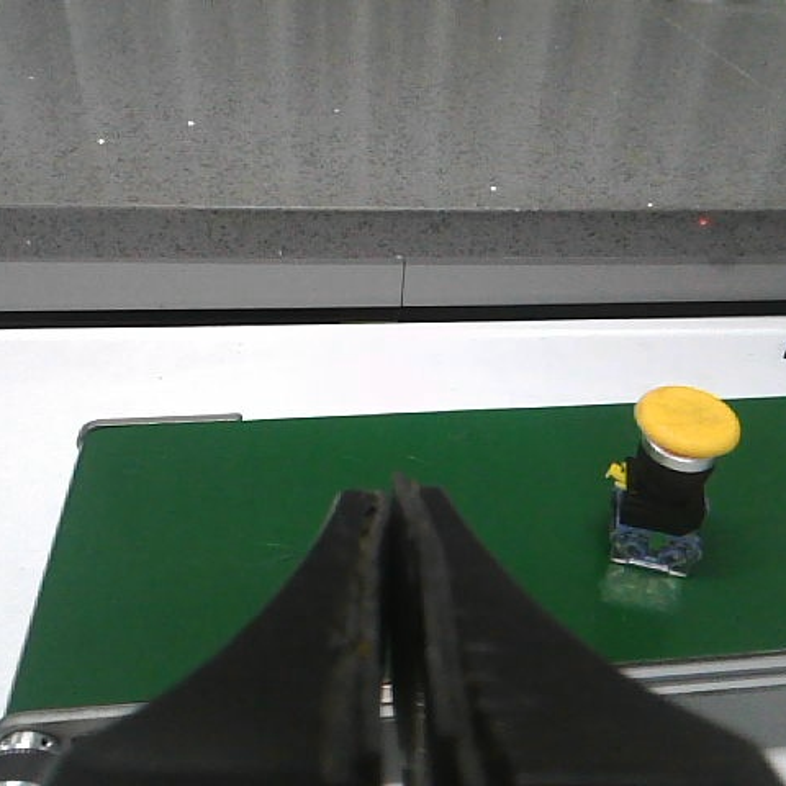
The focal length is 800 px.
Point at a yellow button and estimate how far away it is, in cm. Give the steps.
Location: (691, 424)
Edges: (637, 422), (739, 422)
Size in the image = 739 - 637 = 102 px
Physical size ~ 3.7 cm
Depth = focal length * physical size / size in the image = 800 * 3.7 / 102 = 29.0 cm
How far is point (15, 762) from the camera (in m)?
0.27
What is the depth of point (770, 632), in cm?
31.4
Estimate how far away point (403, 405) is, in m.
0.53
